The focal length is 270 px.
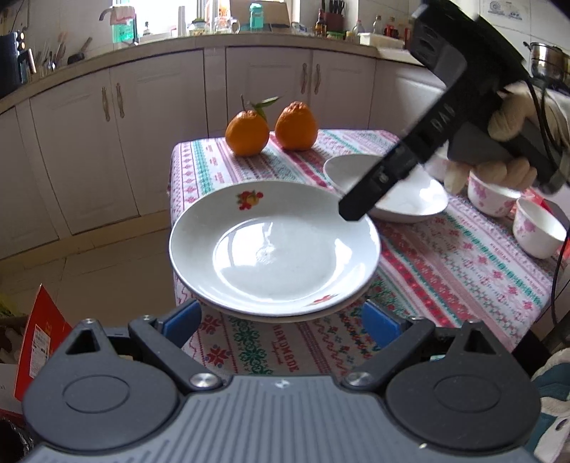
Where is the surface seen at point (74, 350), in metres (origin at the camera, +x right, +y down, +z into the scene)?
(-0.070, 0.038, 0.063)

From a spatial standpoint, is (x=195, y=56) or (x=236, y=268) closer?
(x=236, y=268)

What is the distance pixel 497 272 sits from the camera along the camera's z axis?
24.3 centimetres

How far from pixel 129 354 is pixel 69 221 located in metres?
1.269

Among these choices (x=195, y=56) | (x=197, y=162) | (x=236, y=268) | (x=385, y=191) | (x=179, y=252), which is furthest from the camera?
(x=195, y=56)

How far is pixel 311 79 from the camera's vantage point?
40.92 inches

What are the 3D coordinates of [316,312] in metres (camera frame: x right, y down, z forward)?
(0.020, 0.043, 0.152)

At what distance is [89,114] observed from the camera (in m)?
0.740

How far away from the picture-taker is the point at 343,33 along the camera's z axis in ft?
3.958

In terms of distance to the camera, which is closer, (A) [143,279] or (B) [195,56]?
(B) [195,56]

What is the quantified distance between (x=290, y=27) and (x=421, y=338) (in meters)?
1.680

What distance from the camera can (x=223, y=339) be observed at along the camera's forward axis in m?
0.184

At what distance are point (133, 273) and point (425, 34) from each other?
1.160m

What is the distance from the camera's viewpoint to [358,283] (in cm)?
17.4

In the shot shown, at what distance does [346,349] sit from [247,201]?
185mm

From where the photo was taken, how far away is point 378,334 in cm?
11.4

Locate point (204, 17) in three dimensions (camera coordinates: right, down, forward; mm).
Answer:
(-433, -1231, 1038)

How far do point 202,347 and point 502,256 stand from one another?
14.56 inches

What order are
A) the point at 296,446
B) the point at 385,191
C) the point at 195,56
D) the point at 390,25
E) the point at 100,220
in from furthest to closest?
the point at 390,25 > the point at 100,220 > the point at 195,56 > the point at 385,191 > the point at 296,446

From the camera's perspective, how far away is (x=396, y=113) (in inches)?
43.20

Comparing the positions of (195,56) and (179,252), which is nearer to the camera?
(179,252)

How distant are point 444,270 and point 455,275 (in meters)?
0.015

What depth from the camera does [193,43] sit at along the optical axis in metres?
0.746
